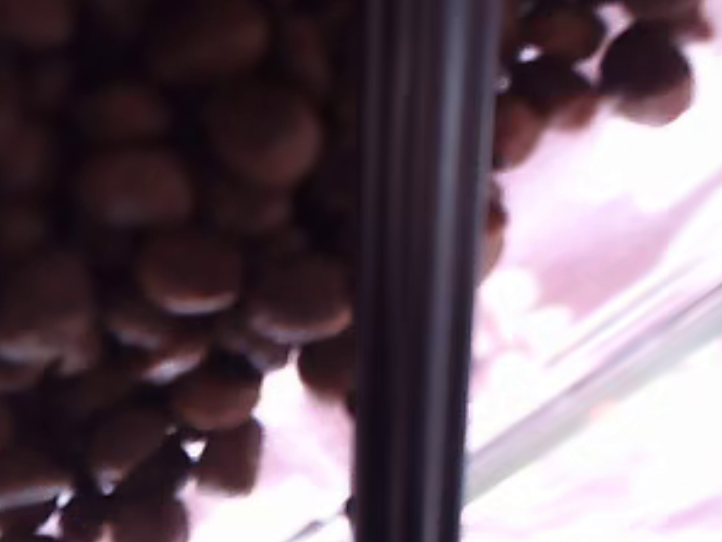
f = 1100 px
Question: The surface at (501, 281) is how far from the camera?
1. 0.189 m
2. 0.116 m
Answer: 1.

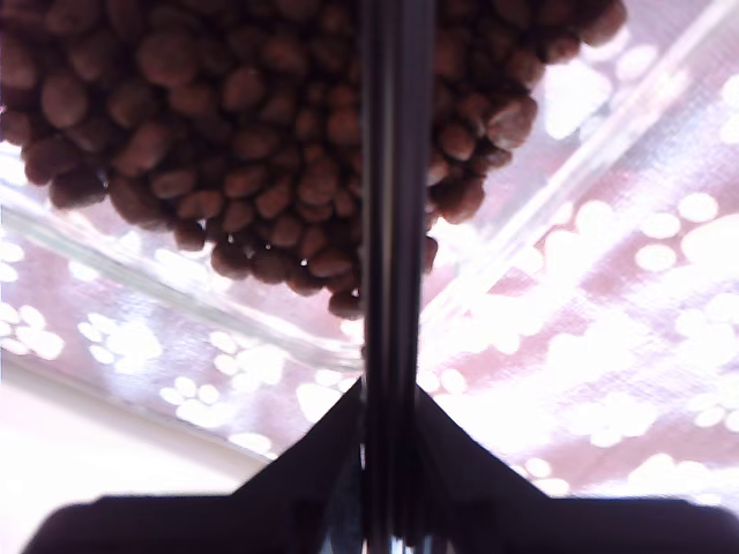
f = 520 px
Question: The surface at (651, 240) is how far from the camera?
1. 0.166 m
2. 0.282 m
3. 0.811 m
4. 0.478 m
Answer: 1.

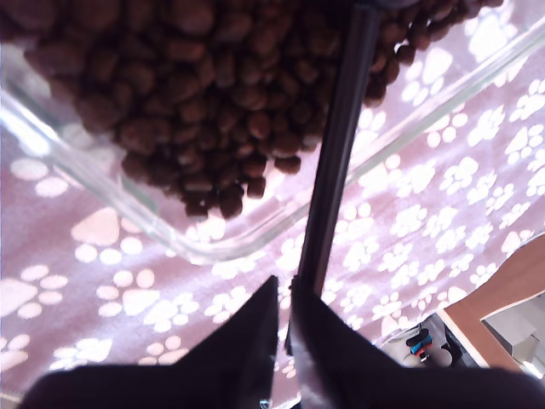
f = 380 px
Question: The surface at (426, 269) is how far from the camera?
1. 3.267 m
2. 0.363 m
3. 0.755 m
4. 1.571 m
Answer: 2.

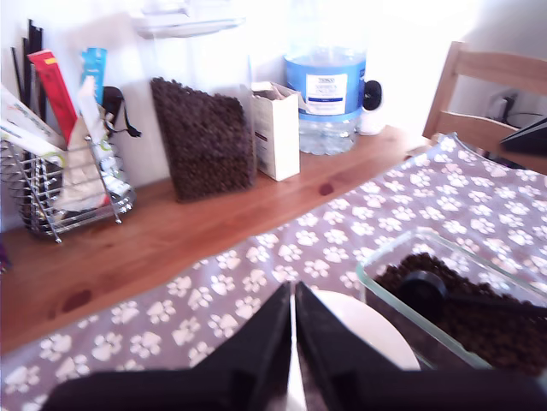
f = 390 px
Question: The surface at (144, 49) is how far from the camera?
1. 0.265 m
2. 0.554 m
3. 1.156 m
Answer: 2.

